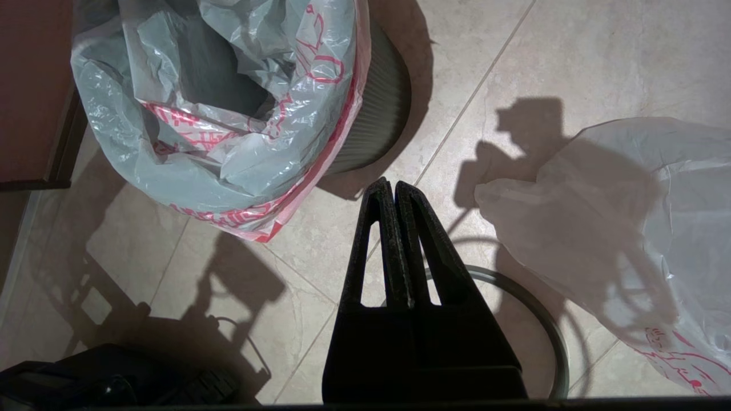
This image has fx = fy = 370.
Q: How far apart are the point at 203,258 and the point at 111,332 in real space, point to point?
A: 30.8 cm
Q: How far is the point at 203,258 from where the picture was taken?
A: 64.0 cm
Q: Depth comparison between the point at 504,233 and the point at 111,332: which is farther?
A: the point at 111,332
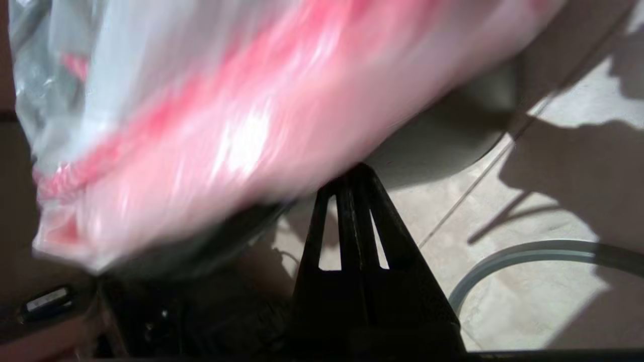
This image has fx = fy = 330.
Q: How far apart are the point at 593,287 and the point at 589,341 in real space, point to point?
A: 4.9 cm
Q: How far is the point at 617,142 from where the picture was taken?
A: 24.9 cm
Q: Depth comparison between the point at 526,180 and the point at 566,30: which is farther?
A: the point at 526,180
